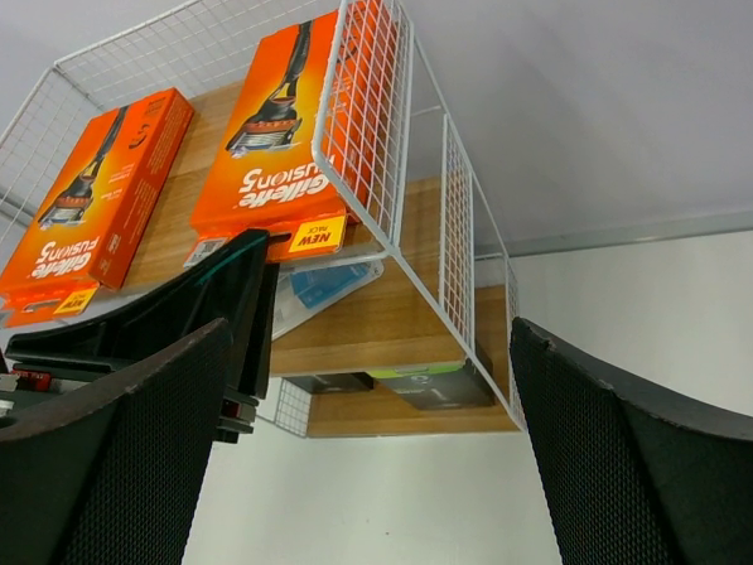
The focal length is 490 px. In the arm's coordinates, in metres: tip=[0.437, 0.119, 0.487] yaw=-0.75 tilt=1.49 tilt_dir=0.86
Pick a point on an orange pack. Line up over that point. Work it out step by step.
Orange pack: pixel (80, 242)
Going straight down, the gripper lands at: (564, 526)
Error right in the picture ≈ -0.229 m
Error up in the picture ≈ 0.133 m
Picture right, in the arm's axes = (cos(yaw), sin(yaw)) = (cos(-0.75), sin(-0.75)) = (0.732, -0.682)
Picture up, in the arm's axes = (-sin(yaw), cos(yaw)) = (0.682, 0.732)
Move = error right × picture right + error up × picture up = -0.229 × (0.732, -0.682) + 0.133 × (0.682, 0.732) = (-0.077, 0.254) m
New position = tip + move = (0.437, 0.119) + (-0.077, 0.254) = (0.360, 0.373) m
Length of the move = √((-0.077)² + 0.254²) = 0.265 m
Already lined up (within 0.02 m)? 0.265 ≥ 0.02, so no
